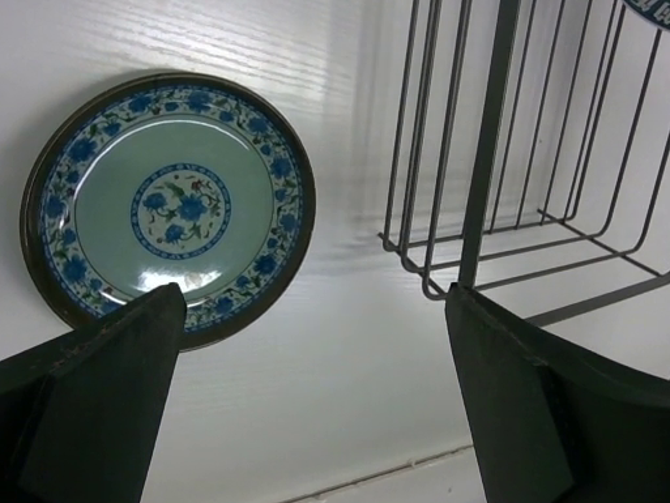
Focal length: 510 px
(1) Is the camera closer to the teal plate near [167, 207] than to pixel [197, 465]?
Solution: yes
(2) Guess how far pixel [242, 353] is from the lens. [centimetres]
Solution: I'd say 33.3 centimetres.
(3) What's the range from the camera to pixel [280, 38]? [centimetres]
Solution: About 27.1 centimetres from the camera.
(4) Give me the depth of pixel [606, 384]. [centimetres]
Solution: Estimated at 7.7 centimetres.
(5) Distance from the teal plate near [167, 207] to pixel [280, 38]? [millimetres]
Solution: I'd say 109 millimetres.
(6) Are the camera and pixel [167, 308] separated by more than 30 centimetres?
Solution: no
